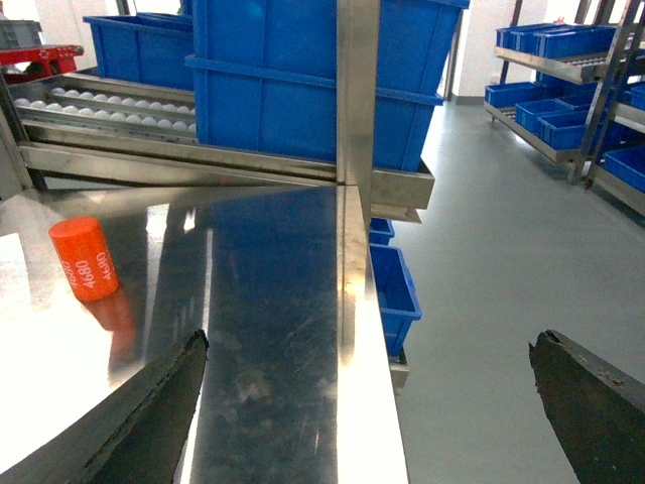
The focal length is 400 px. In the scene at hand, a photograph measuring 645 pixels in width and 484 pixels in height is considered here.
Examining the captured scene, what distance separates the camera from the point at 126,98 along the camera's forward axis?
3.648 feet

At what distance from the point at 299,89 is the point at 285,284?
43.3cm

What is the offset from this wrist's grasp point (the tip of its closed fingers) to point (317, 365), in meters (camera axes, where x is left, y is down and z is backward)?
(0.019, 0.081, -0.263)

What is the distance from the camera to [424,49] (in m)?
0.70

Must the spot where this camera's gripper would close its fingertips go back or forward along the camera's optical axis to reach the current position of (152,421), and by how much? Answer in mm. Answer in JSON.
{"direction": "back", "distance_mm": 22}

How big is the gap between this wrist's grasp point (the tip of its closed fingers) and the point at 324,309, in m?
0.34

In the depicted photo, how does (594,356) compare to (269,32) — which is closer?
(594,356)

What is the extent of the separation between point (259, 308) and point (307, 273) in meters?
0.08

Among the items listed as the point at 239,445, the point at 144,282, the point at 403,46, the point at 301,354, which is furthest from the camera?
the point at 403,46

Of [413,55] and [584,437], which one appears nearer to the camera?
[584,437]

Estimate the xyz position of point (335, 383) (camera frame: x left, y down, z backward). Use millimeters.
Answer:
(-5, 114, -346)

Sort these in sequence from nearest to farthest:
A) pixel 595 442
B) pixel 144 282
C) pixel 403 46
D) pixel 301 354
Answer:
1. pixel 595 442
2. pixel 301 354
3. pixel 144 282
4. pixel 403 46

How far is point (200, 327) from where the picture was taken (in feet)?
1.33

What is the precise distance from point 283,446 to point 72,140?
2.382 ft

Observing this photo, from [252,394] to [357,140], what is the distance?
0.49 metres

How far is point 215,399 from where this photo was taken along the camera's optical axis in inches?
12.98

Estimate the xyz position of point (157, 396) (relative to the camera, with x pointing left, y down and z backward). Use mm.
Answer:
(34, 29, -80)

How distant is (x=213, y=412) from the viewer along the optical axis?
0.32 metres

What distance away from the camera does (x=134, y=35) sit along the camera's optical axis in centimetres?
111.0

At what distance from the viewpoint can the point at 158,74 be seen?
1.17 meters

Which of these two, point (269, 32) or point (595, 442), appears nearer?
point (595, 442)

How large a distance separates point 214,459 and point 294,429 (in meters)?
0.06

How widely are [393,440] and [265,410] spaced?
0.335ft

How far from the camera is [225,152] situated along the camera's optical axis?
75.1 cm

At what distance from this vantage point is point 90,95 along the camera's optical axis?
1.06 metres

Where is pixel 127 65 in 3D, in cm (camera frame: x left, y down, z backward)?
(57.8, -53.6, -114.9)

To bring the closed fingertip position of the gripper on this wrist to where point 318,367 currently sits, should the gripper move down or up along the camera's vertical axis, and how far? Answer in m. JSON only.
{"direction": "down", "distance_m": 0.082}
